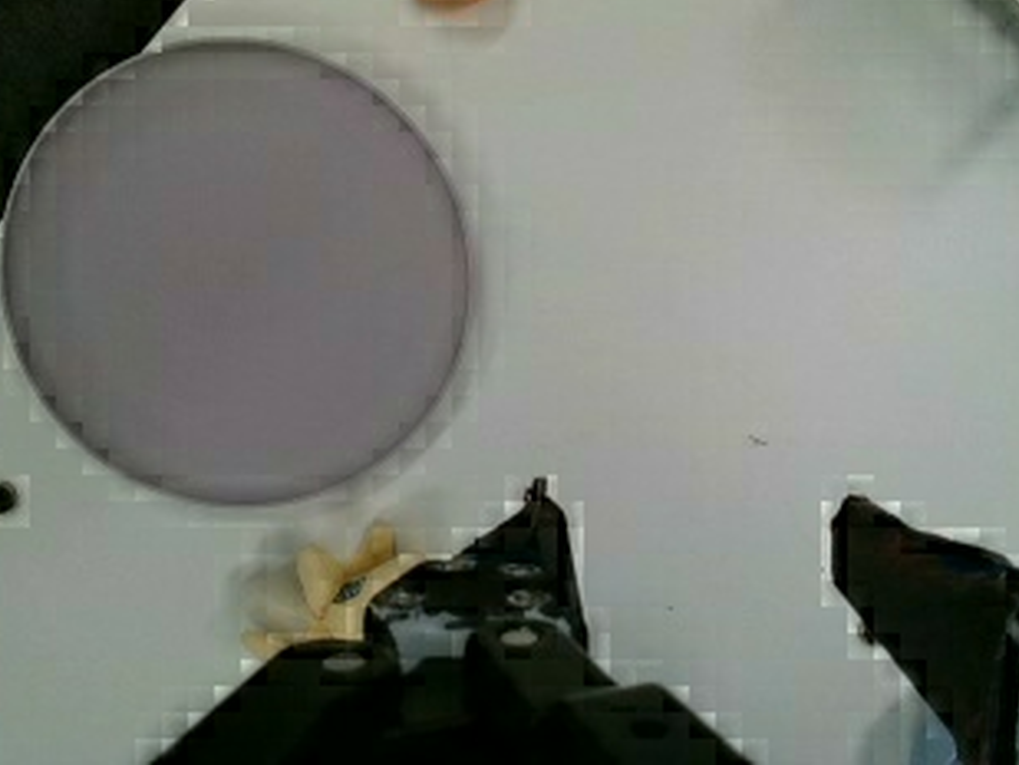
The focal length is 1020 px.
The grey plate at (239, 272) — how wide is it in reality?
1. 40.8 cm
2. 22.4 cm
2

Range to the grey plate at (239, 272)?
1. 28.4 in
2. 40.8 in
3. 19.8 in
3

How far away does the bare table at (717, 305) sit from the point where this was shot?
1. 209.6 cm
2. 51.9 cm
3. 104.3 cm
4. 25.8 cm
2

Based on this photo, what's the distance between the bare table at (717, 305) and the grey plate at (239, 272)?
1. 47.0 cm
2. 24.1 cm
2

